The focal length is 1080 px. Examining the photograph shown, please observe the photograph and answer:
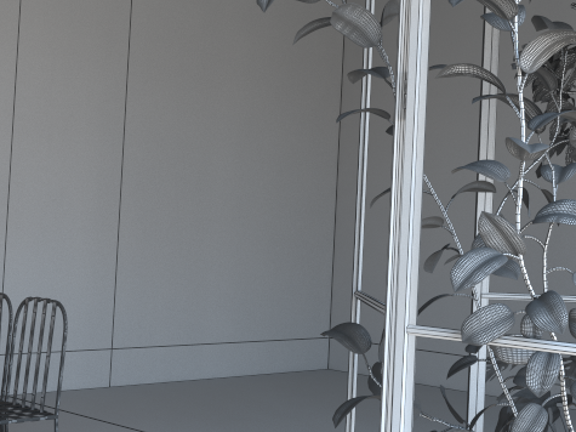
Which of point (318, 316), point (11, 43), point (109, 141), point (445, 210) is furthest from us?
point (318, 316)

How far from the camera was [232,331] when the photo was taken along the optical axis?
10025 millimetres

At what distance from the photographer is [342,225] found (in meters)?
10.8

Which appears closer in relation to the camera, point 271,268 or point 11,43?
point 11,43

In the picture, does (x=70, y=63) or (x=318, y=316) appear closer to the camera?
(x=70, y=63)

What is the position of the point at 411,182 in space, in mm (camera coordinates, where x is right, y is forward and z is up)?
(273, 2362, 74)

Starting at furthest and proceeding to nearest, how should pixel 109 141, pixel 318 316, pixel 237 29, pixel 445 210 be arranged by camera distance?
1. pixel 318 316
2. pixel 237 29
3. pixel 109 141
4. pixel 445 210

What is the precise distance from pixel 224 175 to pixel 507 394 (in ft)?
24.3

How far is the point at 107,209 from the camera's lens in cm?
911

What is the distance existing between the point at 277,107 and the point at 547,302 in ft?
27.5

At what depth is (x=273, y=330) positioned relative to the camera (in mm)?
10364

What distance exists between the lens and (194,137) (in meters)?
9.69

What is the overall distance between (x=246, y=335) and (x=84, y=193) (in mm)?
2161

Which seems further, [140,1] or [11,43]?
[140,1]

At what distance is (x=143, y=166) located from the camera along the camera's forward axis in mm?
9341

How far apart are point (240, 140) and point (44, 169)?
2007 mm

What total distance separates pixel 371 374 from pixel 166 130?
22.6 feet

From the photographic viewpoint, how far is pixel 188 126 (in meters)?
9.65

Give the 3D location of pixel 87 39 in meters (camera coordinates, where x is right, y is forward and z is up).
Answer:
(-1.62, 8.96, 1.44)

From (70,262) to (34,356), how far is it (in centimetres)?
78

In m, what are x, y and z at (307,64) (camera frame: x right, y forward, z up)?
(0.19, 10.58, 1.48)

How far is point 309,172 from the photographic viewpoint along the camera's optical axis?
10637 mm

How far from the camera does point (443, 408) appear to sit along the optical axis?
8.54m
